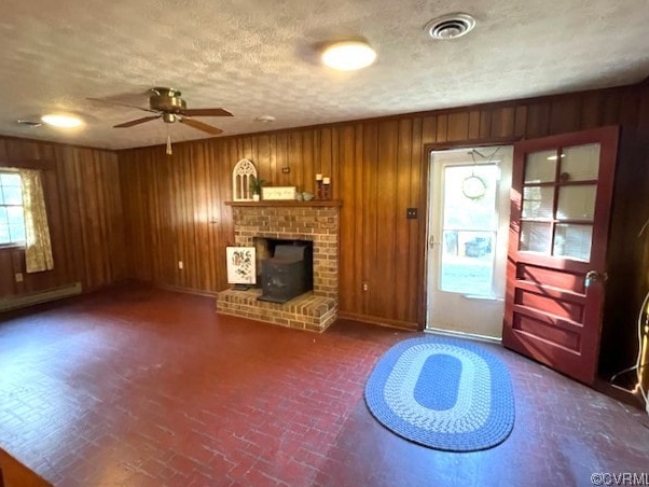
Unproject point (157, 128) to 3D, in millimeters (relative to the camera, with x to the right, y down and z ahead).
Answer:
(-2121, -1466, 3986)

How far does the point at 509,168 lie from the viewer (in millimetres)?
3156

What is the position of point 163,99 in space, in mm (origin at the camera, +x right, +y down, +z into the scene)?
(-1321, -1182, 2561)

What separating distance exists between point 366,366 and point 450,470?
3.77 ft

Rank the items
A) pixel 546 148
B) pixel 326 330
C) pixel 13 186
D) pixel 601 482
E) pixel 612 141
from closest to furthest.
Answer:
pixel 601 482, pixel 612 141, pixel 546 148, pixel 326 330, pixel 13 186

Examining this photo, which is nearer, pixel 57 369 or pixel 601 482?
pixel 601 482

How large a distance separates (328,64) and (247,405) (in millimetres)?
2476

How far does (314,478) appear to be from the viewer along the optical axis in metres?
1.73

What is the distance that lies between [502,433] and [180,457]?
2002mm

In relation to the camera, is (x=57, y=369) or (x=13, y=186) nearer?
(x=57, y=369)

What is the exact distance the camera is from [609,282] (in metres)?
2.70

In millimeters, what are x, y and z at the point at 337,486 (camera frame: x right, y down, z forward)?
(72, 1286, 1682)

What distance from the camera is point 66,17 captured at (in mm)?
1542

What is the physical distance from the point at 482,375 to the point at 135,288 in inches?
217

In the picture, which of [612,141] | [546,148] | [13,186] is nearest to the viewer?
[612,141]

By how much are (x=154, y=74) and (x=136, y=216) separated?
4.12 meters

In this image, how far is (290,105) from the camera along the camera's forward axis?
305 cm

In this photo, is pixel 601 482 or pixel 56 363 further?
pixel 56 363

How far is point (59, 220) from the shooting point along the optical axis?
4.91m

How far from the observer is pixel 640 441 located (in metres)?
1.97

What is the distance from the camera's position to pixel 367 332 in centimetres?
361

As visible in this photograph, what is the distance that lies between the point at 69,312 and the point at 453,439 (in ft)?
16.0

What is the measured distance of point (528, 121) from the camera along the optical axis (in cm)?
294
